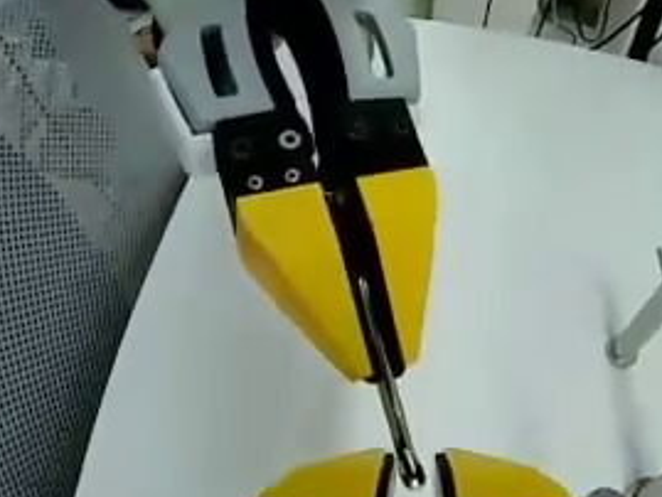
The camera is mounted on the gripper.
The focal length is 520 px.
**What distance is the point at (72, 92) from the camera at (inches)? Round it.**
Approximately 10 in

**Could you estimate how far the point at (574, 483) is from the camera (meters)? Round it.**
Approximately 0.20 m

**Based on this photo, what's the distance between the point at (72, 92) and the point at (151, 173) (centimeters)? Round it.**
Approximately 7 cm

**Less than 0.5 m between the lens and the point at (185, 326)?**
Yes

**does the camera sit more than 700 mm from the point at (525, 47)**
No

